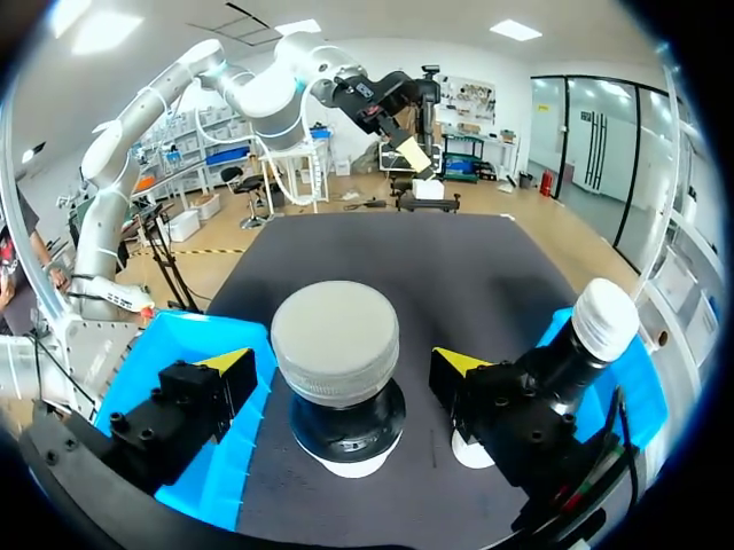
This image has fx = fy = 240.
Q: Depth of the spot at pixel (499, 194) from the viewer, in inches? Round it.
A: 118 inches from the camera.
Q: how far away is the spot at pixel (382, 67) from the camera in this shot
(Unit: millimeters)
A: Estimated at 3082 millimeters.
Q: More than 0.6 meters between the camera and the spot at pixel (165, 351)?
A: no
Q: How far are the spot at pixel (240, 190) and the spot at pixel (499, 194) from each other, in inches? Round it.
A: About 134 inches.
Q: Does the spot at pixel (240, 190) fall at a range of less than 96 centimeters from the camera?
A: no
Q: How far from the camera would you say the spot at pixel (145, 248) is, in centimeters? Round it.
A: Roughly 217 centimeters.
